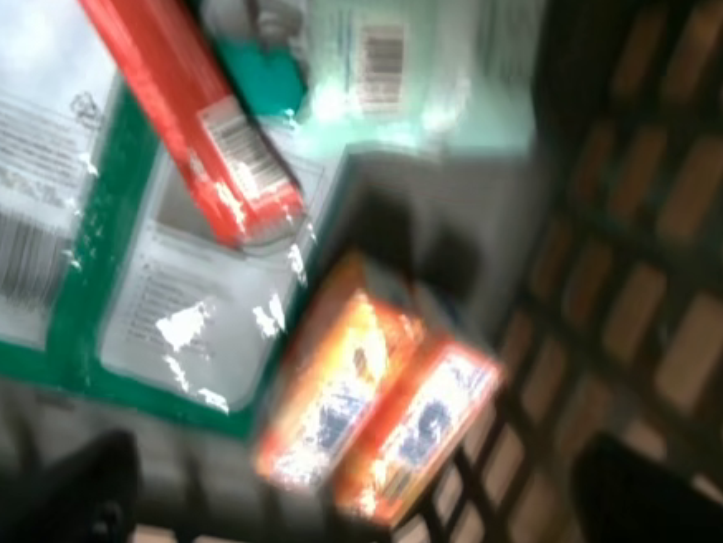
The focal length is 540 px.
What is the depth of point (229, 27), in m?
0.173
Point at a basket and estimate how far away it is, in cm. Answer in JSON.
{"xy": [682, 235], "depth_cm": 14.4}
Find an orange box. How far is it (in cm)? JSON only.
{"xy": [421, 419], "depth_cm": 18.3}
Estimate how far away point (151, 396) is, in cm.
22.1
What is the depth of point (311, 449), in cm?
18.4
